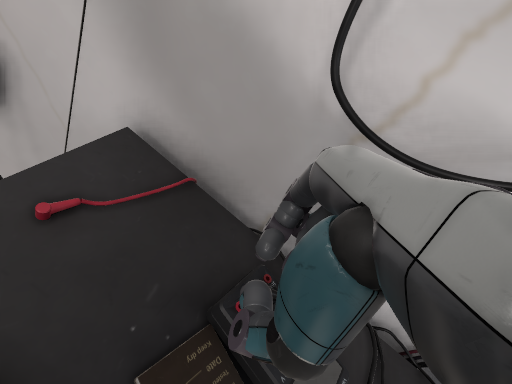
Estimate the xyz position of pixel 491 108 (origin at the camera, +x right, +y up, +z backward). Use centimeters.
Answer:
(16.1, 5.7, -18.4)

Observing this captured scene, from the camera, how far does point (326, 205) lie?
136mm

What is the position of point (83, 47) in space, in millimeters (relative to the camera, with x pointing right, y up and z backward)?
(-184, 154, -286)

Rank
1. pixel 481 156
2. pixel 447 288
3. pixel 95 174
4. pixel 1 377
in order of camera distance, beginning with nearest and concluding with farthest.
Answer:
pixel 447 288
pixel 1 377
pixel 481 156
pixel 95 174

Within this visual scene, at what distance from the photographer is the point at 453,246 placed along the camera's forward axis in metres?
0.066

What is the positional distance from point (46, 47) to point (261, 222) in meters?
0.316

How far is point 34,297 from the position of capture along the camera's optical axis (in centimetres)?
17.0

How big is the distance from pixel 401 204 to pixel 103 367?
0.642 ft

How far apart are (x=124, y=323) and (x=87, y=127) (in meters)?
0.268

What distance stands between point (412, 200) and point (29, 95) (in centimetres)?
46.5

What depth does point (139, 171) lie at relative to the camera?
271 millimetres

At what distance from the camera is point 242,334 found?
0.147 m

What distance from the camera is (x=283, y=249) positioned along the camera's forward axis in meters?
0.327

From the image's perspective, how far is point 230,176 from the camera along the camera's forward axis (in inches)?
11.82

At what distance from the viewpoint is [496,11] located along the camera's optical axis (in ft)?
0.527

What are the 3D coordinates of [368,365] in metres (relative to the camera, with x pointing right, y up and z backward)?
(0.119, -0.183, -0.284)

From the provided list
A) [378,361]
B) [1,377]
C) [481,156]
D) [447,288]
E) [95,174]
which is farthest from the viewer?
[378,361]

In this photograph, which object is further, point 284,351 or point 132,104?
point 132,104

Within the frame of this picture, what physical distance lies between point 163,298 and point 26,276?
0.090 meters

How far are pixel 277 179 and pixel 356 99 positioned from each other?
0.348 feet

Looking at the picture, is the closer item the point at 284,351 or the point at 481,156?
the point at 284,351

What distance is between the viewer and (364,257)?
87 mm

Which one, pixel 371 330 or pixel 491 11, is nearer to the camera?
pixel 491 11
